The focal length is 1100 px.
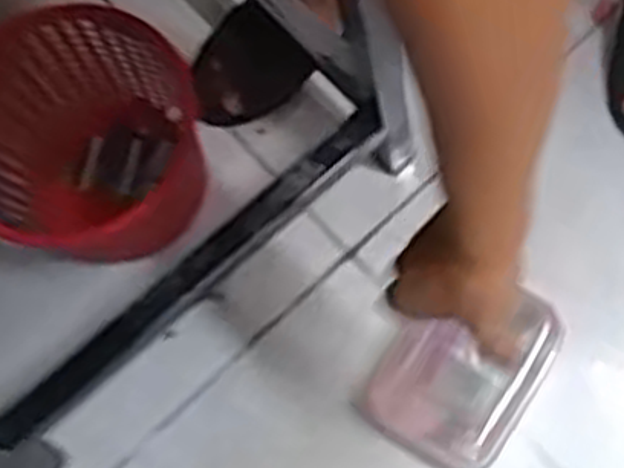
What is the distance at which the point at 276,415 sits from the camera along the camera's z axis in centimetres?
101.4

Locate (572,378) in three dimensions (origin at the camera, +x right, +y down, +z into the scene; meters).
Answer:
(0.242, 0.135, 1.011)

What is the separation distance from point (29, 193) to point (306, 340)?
0.960 feet

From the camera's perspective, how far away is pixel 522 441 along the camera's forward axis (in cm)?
99.2

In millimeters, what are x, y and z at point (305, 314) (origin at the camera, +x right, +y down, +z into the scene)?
(-5, 74, 1040)

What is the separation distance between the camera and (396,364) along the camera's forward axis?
964mm

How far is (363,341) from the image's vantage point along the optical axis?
1018mm

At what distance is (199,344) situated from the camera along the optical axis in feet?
3.441

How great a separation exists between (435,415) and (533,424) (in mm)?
109

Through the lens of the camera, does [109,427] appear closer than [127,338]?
No

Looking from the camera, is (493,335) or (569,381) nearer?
(493,335)

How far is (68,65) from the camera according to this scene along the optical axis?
0.983 meters

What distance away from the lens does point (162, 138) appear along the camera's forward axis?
1072 mm

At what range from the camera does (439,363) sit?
0.949 metres

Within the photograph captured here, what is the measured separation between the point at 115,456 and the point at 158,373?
0.263ft

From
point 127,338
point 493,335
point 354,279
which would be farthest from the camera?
point 354,279

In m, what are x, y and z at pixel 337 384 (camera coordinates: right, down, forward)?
(0.024, 0.136, 1.013)

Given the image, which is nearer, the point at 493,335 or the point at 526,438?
the point at 493,335

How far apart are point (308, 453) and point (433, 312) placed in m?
0.397

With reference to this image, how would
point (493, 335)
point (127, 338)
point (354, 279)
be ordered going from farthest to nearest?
point (354, 279)
point (127, 338)
point (493, 335)

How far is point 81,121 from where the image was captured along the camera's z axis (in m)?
1.039

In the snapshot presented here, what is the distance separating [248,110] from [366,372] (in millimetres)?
280

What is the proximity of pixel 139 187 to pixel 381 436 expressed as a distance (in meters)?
0.331
